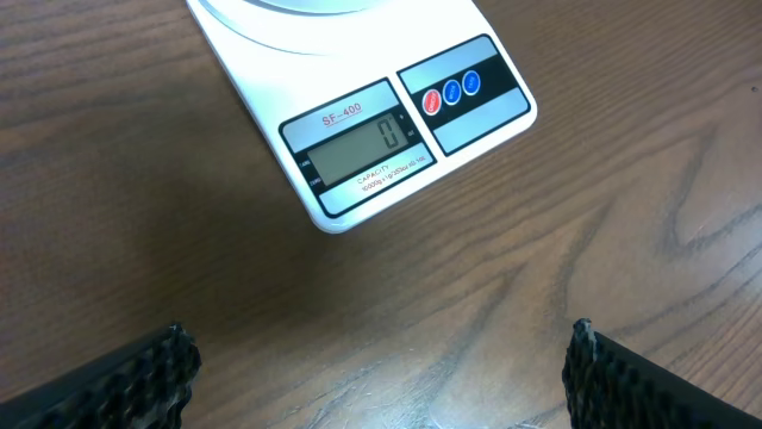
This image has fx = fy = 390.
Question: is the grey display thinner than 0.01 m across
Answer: no

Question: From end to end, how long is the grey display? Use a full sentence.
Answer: The length of the grey display is about 0.050 m.

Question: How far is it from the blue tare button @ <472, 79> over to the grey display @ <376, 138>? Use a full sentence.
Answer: The grey display @ <376, 138> lies at a distance from the blue tare button @ <472, 79> of about 0.070 m.

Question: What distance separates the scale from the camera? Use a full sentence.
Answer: Measured from the camera, the scale is 0.211 m away.

